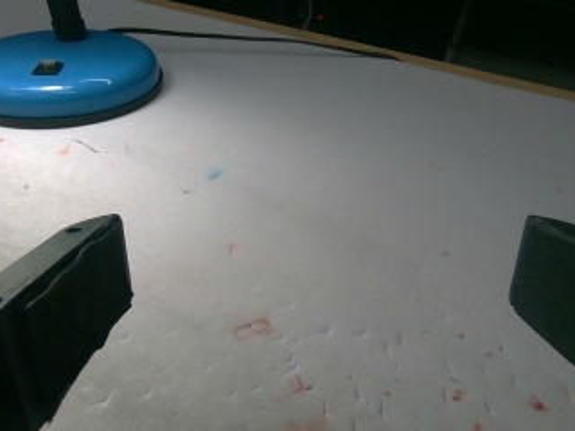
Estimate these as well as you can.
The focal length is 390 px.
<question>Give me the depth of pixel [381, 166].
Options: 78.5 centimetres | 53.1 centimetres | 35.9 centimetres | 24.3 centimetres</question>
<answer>24.3 centimetres</answer>
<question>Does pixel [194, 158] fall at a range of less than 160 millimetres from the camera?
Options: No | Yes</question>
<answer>No</answer>
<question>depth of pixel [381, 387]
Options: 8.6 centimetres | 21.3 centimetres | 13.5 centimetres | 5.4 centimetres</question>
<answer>13.5 centimetres</answer>
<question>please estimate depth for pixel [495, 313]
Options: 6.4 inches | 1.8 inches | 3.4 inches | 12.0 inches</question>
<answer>6.4 inches</answer>
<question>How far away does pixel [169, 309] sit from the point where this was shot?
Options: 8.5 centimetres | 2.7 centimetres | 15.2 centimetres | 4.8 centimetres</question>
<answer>15.2 centimetres</answer>
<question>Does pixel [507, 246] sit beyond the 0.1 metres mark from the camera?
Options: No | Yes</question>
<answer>Yes</answer>
